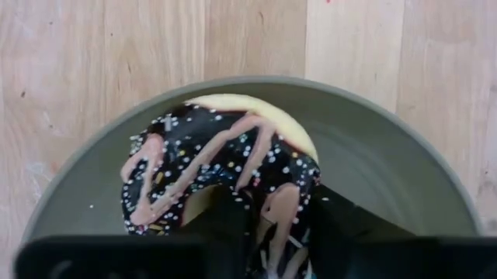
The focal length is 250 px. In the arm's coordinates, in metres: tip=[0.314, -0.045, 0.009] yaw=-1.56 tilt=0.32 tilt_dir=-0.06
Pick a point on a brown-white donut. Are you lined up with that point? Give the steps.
Brown-white donut: at (210, 156)
Where the gripper would land: (274, 183)
Gap right in the image ~ -0.025 m
Gap up in the image ~ 0.015 m
Image right, in the arm's axes = (cos(yaw), sin(yaw)) = (cos(-1.56), sin(-1.56)) = (0.011, -1.000)
Image up, in the arm's axes = (-sin(yaw), cos(yaw)) = (1.000, 0.011)
Move = gap right * image right + gap up * image up = -0.025 * (0.011, -1.000) + 0.015 * (1.000, 0.011) = (0.015, 0.025) m
Target = tip + move = (0.314, -0.045) + (0.015, 0.025) = (0.329, -0.020) m
Length of the move = sqrt(0.015**2 + 0.025**2) = 0.029 m
Lined up (within 0.02 m)? 0.029 >= 0.02, so no
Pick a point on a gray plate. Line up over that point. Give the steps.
Gray plate: at (373, 156)
Where the gripper would land: (274, 183)
Gap right in the image ~ 0.052 m
Gap up in the image ~ 0.010 m
Image right, in the arm's axes = (cos(yaw), sin(yaw)) = (cos(-1.56), sin(-1.56)) = (0.011, -1.000)
Image up, in the arm's axes = (-sin(yaw), cos(yaw)) = (1.000, 0.011)
Move = gap right * image right + gap up * image up = 0.052 * (0.011, -1.000) + 0.010 * (1.000, 0.011) = (0.011, -0.052) m
Target = tip + move = (0.314, -0.045) + (0.011, -0.052) = (0.325, -0.097) m
Length of the move = sqrt(0.011**2 + (-0.052)**2) = 0.053 m
Lined up before the move (within 0.02 m)? 0.053 >= 0.02, so no
